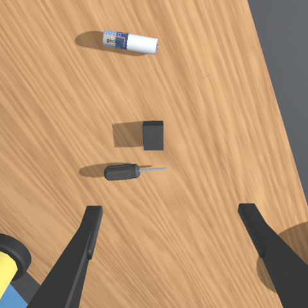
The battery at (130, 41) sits 224 mm from the camera.
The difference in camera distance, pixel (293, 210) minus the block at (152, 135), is 57 mm.
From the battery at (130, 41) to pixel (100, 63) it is 41 mm.
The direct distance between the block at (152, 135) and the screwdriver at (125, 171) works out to 56 mm.
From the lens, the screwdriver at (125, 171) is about 284 mm away.
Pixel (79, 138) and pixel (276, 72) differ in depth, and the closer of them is pixel (276, 72).
